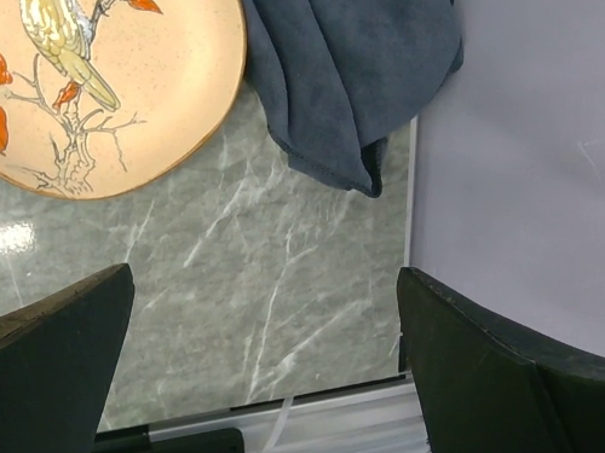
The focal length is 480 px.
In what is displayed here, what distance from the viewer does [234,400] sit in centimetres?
41.9

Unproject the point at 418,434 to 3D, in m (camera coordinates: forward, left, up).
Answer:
(0.490, -0.117, -0.211)

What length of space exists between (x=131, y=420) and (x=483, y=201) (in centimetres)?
33.8

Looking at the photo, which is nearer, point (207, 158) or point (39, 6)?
point (39, 6)

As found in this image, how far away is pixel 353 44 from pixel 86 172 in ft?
0.668

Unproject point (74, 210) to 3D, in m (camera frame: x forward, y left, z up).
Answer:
(0.333, 0.163, 0.011)

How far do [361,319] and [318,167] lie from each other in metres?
0.157

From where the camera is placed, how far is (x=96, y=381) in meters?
0.119

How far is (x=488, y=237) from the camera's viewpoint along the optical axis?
370 mm

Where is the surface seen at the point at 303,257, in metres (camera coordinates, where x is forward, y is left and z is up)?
(0.398, 0.000, -0.026)

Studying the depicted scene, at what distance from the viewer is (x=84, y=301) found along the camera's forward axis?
11.2 cm

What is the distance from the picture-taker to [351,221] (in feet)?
1.318

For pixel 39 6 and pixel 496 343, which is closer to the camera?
pixel 496 343

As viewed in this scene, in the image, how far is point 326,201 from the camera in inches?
15.33

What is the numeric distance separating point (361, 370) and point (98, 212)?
273 millimetres

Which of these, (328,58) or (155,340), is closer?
(328,58)

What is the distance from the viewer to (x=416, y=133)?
417 mm

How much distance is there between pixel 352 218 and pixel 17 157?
0.252 metres

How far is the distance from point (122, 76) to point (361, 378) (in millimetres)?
332

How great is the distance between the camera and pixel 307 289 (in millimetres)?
409

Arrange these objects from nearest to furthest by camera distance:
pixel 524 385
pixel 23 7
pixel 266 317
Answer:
pixel 524 385 → pixel 23 7 → pixel 266 317

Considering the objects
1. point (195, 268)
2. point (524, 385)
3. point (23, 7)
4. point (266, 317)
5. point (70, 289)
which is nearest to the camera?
point (524, 385)

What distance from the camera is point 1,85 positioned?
0.941 ft
